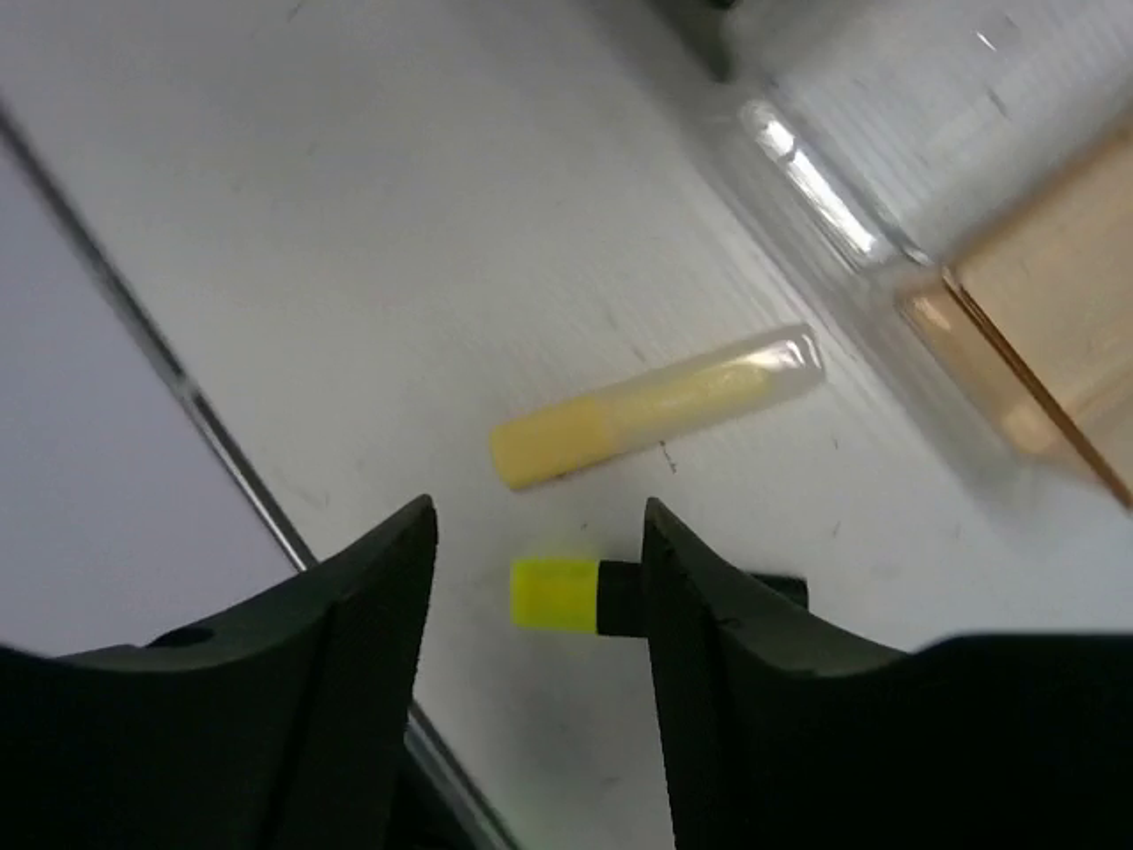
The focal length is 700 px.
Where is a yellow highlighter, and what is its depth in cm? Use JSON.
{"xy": [765, 370], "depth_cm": 24.1}
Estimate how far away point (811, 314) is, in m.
0.238
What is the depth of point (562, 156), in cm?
24.7
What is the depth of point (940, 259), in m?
0.228
